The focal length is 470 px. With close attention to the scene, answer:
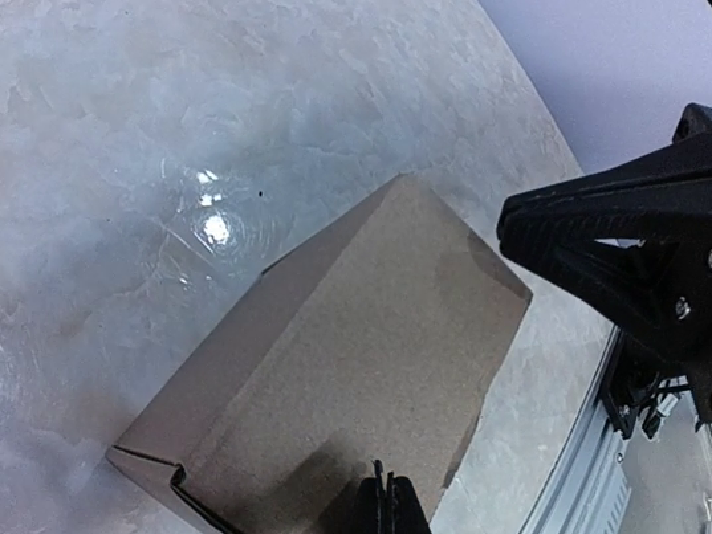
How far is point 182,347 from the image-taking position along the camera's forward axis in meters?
0.182

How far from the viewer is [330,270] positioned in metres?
0.111

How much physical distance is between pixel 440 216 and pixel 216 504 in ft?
0.320

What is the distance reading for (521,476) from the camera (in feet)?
0.928

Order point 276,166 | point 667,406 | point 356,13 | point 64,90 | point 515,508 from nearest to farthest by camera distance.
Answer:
point 64,90, point 276,166, point 515,508, point 356,13, point 667,406

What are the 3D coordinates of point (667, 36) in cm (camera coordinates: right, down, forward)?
(38.2, -28.7, 44.0)

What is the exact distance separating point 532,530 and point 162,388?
258 mm

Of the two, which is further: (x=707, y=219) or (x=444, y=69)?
(x=444, y=69)

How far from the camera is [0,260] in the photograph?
144mm

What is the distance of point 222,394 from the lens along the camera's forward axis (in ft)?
0.314

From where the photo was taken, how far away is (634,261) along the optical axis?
0.133 meters

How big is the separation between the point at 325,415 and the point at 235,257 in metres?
0.129

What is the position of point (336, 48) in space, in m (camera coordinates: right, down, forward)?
(-0.015, -0.153, 0.304)

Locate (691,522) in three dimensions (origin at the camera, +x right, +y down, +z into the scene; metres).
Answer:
(0.479, 0.374, 0.482)

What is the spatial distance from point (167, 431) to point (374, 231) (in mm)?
74

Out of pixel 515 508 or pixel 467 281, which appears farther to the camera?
pixel 515 508

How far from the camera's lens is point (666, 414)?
0.442 m

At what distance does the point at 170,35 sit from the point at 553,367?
354 mm

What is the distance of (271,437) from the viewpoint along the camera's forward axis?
0.290 feet

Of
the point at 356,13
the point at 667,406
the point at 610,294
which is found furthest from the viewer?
the point at 667,406

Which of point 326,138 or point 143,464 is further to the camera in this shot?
point 326,138

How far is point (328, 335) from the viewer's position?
104 mm

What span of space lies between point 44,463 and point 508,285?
17.3 cm
